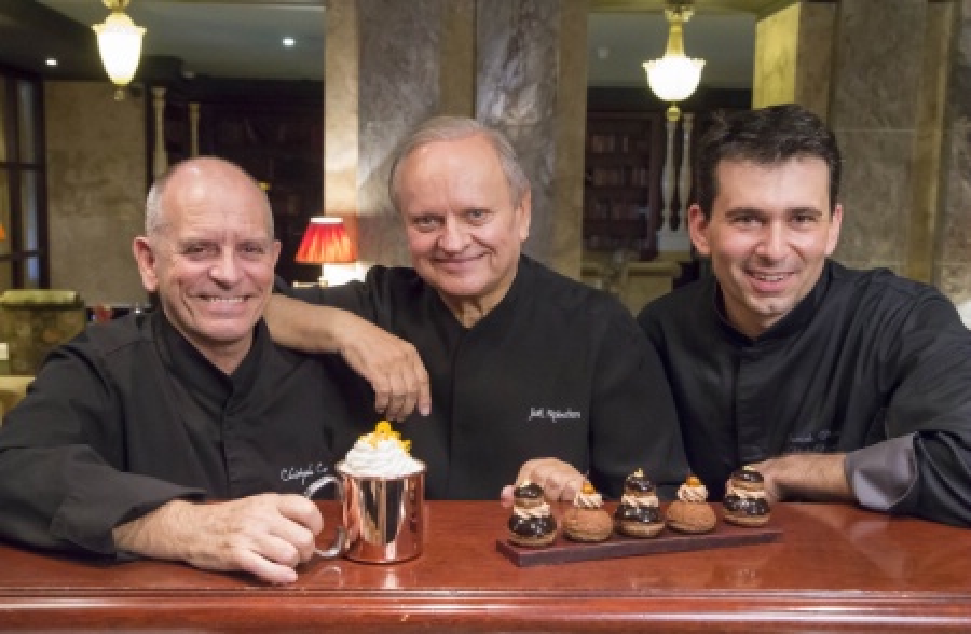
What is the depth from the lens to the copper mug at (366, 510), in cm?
110.3
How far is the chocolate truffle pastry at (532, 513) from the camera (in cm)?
112.5
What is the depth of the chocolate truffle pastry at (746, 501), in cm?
121.7
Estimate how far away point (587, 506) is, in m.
1.151
